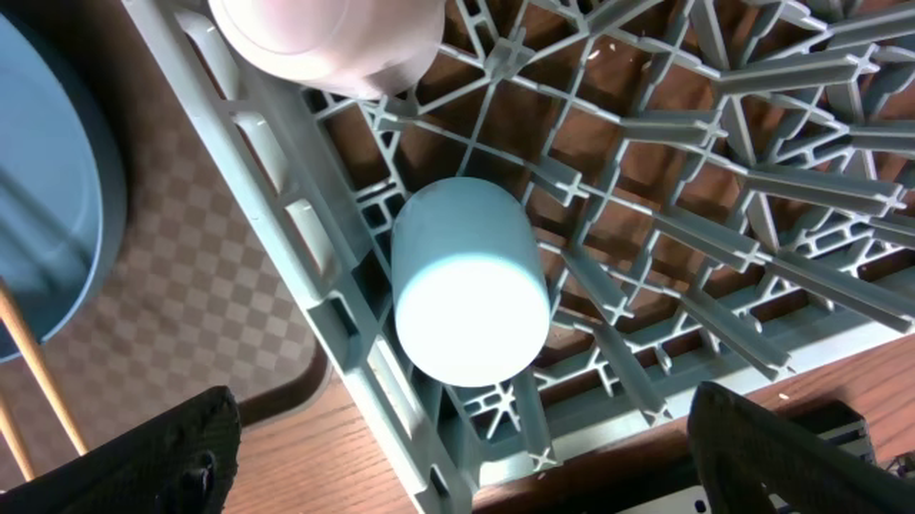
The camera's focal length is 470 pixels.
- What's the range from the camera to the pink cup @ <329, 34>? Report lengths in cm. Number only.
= 14.4
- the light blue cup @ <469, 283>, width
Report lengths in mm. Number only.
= 56
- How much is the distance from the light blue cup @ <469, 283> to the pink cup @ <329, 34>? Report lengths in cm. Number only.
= 9.3
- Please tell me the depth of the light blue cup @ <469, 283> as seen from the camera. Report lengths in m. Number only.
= 0.165
